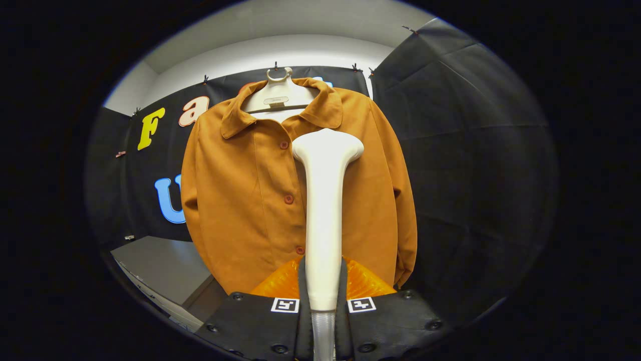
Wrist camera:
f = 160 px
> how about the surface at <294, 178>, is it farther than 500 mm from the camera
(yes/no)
No.
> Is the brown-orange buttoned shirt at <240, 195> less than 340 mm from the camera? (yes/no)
Yes.
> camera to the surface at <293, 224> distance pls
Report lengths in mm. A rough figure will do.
247
